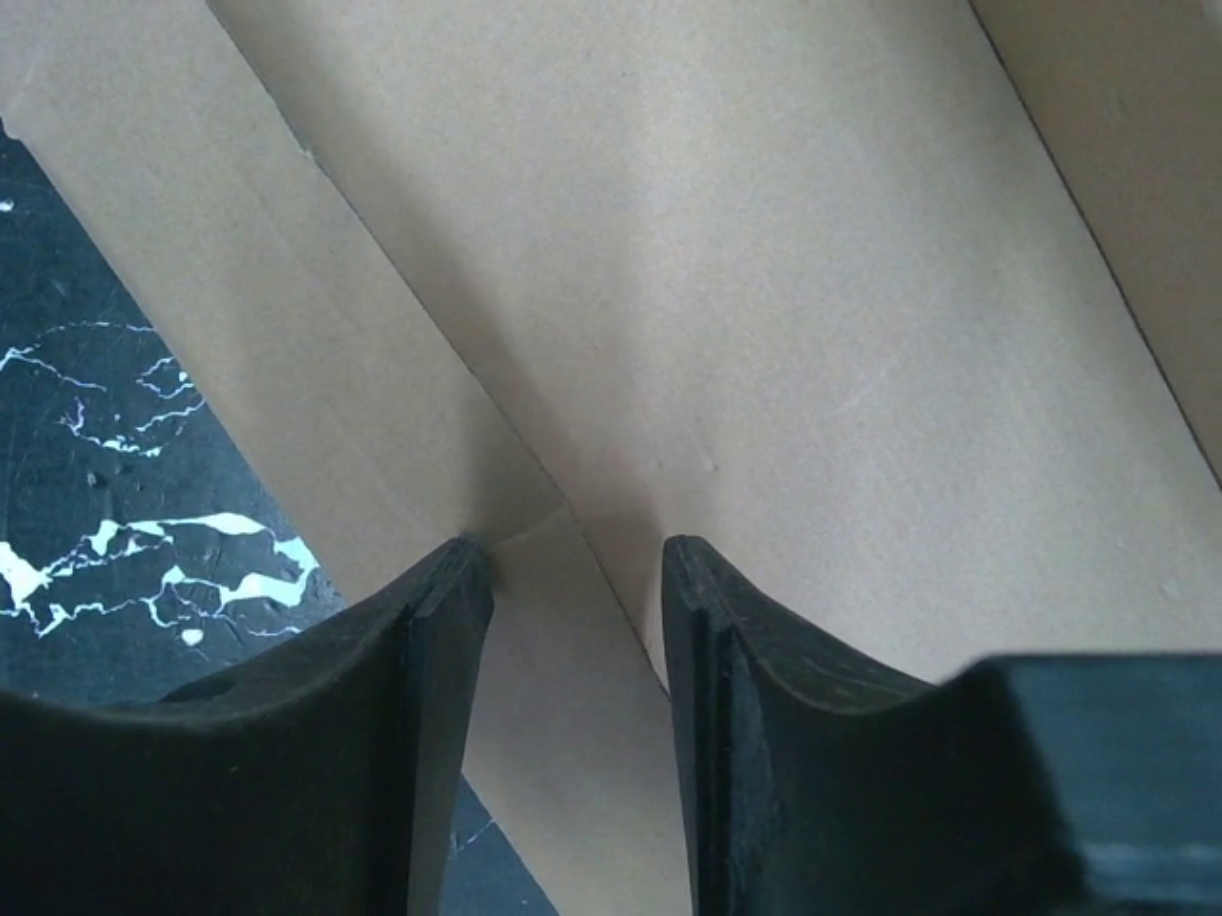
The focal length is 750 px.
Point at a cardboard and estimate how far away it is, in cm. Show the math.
Position in the image: (757, 266)
Edges: (273, 492), (1025, 113)
Apparent size = √((1025 - 273)² + (492 - 113)²) = 842 px
Real size ≈ 17.8 cm
Distance = focal length · real size / apparent size = 750 · 17.8 / 842 = 15.9 cm
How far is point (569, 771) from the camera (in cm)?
16.5
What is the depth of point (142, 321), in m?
0.156
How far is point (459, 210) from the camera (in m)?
0.156
